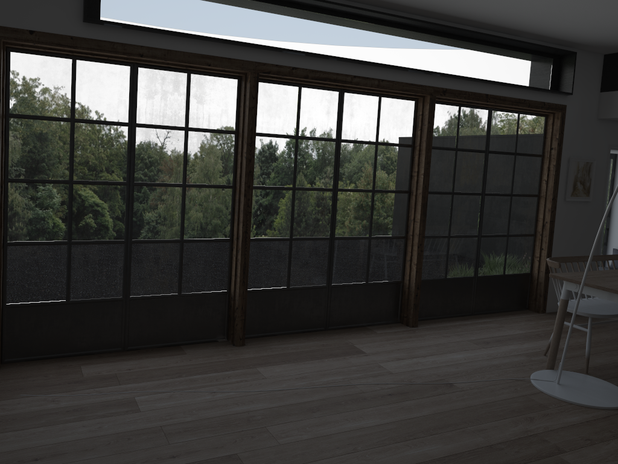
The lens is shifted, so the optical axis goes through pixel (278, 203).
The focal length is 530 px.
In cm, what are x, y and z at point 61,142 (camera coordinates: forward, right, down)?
(371, -151, -43)

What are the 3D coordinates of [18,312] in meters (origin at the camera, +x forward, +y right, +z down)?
(3.70, -1.80, 0.75)

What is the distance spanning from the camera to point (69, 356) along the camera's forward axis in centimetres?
387

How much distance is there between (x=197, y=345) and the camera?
4246 millimetres

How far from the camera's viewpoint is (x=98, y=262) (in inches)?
153

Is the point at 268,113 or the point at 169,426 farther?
the point at 268,113

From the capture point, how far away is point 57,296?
12.5ft

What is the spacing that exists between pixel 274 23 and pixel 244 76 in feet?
1.72

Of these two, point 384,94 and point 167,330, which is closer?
point 167,330

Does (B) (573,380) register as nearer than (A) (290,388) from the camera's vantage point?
No

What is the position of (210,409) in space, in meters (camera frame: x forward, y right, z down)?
(3.19, -0.40, 1.23)

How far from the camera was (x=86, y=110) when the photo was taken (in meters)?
3.76

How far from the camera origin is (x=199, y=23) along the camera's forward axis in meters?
4.02

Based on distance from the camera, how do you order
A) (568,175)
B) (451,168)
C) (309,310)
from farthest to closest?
(568,175) → (451,168) → (309,310)

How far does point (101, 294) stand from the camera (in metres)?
3.93

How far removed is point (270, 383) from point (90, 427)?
1192mm

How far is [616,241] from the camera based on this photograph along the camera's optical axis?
23.0ft

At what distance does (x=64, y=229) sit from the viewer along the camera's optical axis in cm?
378

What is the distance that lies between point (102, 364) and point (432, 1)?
375 cm

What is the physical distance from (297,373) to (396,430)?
3.01ft

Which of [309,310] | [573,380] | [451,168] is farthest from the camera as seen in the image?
[451,168]

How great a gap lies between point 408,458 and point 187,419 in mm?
1233

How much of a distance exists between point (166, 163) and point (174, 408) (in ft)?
5.79
